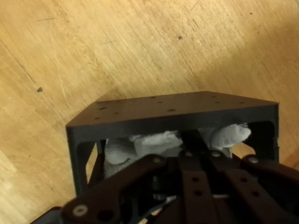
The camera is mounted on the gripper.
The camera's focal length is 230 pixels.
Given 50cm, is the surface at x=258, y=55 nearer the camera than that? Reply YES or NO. YES
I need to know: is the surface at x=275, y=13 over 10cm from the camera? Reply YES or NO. YES
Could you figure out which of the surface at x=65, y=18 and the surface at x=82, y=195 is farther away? The surface at x=65, y=18 is further.
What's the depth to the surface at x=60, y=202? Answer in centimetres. 27.7cm.
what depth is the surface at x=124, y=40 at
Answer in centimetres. Depth: 25.7cm.
